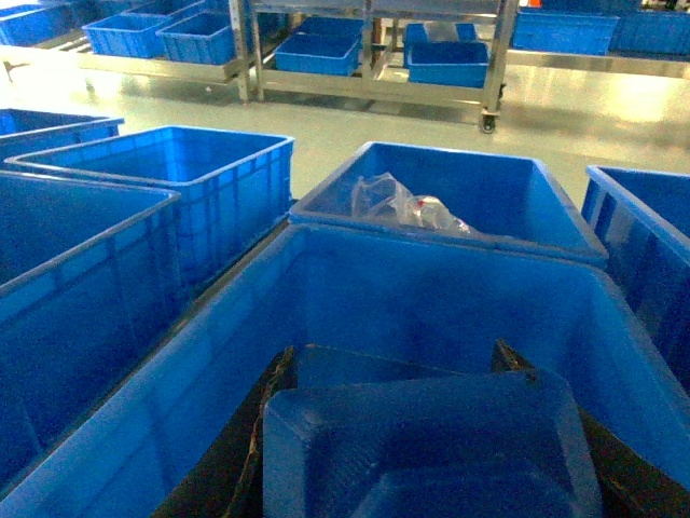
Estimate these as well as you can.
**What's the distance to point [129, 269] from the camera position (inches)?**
18.5 in

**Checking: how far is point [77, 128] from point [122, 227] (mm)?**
639 mm

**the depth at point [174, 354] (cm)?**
26.8 cm

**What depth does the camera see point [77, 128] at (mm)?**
917 mm

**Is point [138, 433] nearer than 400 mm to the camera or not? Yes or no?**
yes

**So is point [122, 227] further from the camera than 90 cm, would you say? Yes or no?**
no

